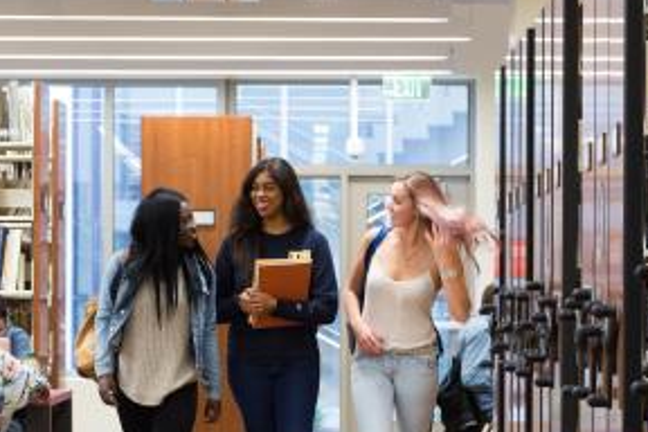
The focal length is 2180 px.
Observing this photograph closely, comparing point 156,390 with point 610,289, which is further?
point 156,390

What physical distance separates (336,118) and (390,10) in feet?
11.0

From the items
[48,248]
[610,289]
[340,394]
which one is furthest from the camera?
[340,394]

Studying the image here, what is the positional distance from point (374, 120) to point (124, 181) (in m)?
2.00

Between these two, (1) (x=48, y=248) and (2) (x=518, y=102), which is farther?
(1) (x=48, y=248)

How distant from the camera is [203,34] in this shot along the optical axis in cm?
1409

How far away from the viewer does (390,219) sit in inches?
337

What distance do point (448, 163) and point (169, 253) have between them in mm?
8853

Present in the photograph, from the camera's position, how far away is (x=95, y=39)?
46.0ft

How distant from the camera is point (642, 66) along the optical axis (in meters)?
6.15

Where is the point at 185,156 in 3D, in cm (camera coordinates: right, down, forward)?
(-81, -35, 1268)

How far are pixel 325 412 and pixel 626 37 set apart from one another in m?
10.8

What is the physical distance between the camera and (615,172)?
247 inches

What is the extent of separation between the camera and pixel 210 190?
12.7 meters

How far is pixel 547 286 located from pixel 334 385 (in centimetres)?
869

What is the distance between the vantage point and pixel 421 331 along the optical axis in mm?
8269

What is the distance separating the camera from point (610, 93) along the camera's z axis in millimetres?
6392

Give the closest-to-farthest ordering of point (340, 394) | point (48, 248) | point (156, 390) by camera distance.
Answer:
point (156, 390)
point (48, 248)
point (340, 394)

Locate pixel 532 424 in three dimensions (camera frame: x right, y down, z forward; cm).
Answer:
(83, 83, 871)

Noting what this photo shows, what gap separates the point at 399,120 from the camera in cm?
1702

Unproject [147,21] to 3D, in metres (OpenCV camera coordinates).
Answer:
(-1.13, -1.24, 13.90)

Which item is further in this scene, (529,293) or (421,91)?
(421,91)

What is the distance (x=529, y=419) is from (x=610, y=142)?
2644mm
